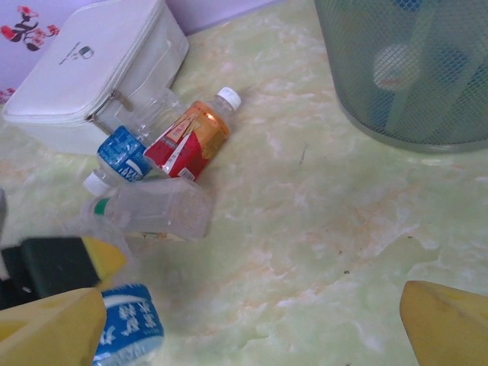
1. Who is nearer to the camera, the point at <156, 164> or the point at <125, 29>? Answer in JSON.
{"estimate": "point at <156, 164>"}
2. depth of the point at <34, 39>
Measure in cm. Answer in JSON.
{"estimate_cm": 58.3}
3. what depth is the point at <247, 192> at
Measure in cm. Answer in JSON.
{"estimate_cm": 33.4}
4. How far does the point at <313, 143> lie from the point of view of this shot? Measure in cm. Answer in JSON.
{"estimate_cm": 33.3}
